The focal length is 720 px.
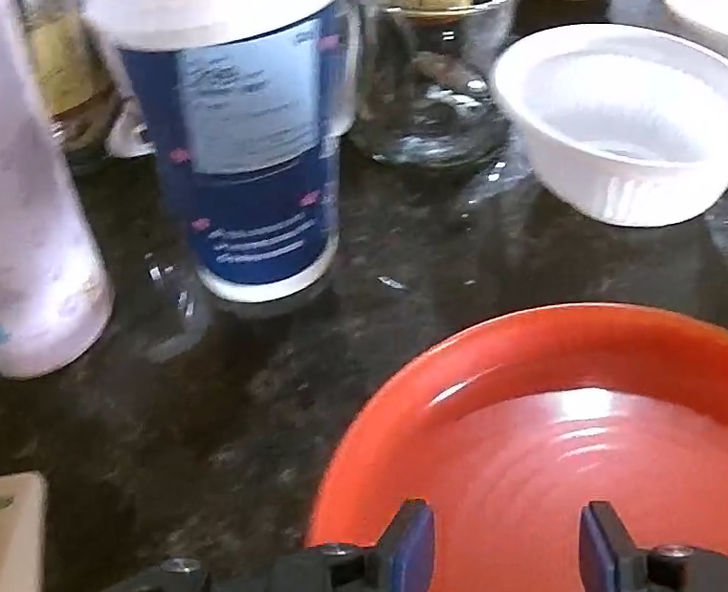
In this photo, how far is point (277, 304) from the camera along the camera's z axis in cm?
29.6

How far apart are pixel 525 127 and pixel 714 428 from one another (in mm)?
141

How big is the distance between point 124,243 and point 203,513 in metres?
0.15

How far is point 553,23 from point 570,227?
22.3 centimetres

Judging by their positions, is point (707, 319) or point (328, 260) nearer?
point (707, 319)

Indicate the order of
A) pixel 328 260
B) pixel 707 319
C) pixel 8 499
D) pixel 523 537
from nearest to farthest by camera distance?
pixel 523 537, pixel 8 499, pixel 707 319, pixel 328 260

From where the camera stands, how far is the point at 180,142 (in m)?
0.23

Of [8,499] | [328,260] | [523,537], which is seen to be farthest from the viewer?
[328,260]

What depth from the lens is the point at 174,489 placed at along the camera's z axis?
0.785 ft

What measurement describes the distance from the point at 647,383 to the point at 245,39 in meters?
0.18

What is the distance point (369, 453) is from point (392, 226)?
0.14 m

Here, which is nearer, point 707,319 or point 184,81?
point 184,81

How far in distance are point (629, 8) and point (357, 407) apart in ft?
1.33

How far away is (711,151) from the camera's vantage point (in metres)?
0.31

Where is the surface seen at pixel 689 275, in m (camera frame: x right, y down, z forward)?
(0.142, -0.011, 0.292)

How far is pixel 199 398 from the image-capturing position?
26.6 cm

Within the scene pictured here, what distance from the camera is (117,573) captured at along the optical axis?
218mm

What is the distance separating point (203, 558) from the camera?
0.22 m

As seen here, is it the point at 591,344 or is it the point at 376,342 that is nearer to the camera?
the point at 591,344

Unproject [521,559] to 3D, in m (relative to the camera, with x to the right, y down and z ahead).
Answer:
(0.047, 0.081, 0.205)

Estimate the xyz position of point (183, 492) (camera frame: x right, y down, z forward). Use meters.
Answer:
(-0.065, 0.066, 0.239)

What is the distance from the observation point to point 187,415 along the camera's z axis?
0.26 meters

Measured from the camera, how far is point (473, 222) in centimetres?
32.3
